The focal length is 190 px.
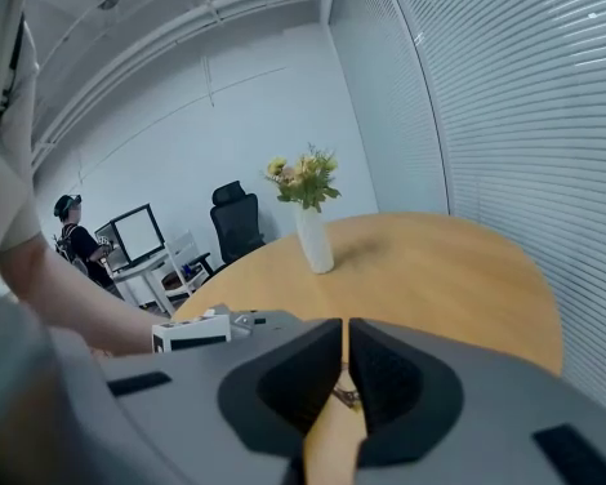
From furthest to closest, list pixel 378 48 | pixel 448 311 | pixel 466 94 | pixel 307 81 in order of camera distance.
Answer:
pixel 307 81, pixel 378 48, pixel 466 94, pixel 448 311

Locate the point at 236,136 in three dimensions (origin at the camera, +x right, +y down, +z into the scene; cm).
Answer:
(-74.1, -109.7, 188.4)

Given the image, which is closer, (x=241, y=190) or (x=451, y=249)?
(x=451, y=249)

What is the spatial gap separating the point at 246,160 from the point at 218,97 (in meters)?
0.793

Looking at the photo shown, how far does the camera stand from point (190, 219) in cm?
223.8

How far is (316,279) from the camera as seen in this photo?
20.40 inches

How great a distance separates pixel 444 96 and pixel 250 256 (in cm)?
102.9

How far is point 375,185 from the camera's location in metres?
1.660

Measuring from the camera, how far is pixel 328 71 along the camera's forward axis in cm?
155.3

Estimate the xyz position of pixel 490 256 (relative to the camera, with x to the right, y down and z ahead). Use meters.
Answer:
(0.418, 0.043, 0.315)

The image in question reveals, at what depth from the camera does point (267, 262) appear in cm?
74.4

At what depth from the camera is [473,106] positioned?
37.3cm

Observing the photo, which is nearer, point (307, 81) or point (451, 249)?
point (451, 249)

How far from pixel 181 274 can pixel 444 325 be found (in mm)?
1981

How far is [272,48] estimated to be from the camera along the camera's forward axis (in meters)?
1.529

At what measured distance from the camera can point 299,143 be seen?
1.847 metres

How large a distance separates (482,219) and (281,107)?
2002mm

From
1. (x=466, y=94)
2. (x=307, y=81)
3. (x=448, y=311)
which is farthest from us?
(x=307, y=81)

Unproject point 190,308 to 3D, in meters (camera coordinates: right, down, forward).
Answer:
(-0.355, 0.208, 0.581)

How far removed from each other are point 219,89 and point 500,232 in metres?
2.620

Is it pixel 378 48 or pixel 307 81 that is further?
pixel 307 81

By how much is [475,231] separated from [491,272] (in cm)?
20.5

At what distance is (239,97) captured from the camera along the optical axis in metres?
1.744
